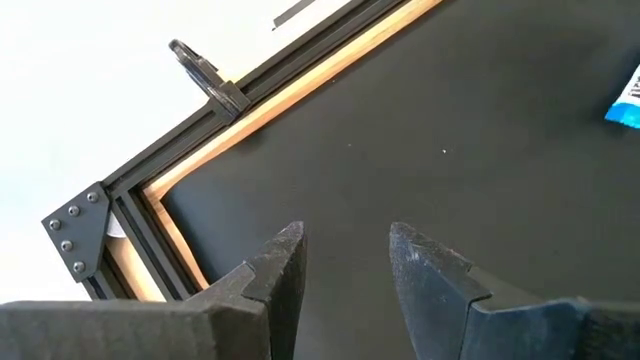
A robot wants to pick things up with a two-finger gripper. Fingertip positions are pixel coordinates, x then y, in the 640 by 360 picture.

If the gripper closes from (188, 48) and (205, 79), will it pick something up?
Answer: No

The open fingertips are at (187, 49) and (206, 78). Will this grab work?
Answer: No

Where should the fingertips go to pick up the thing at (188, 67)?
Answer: [[193, 97], [229, 64]]

